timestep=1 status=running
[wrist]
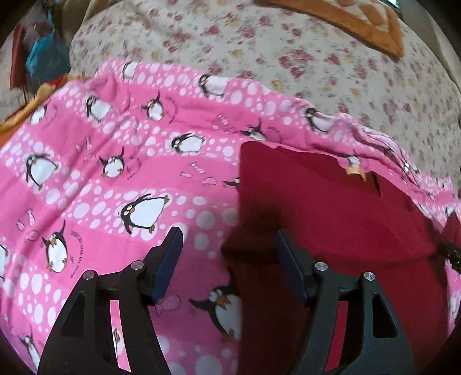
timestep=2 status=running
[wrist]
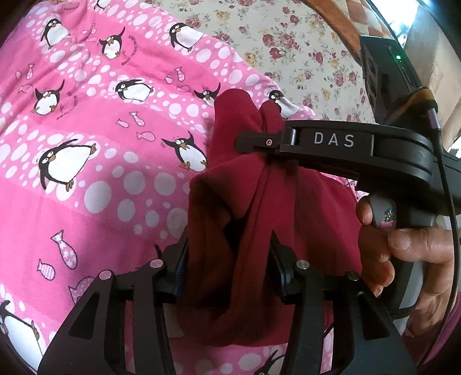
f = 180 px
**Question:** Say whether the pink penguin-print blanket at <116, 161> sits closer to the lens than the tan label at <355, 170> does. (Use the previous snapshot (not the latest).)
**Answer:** yes

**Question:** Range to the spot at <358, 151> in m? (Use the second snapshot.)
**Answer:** 0.060 m

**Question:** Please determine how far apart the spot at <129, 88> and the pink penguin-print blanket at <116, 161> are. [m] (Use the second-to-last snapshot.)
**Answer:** 0.172 m

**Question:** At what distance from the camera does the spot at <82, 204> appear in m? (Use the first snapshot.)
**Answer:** 0.162 m

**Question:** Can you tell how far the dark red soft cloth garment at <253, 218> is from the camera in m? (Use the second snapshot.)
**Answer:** 0.098 m

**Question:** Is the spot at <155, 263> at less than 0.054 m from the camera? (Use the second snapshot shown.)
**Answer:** no

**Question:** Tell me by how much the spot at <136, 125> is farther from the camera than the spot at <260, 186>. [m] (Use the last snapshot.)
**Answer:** 0.045 m

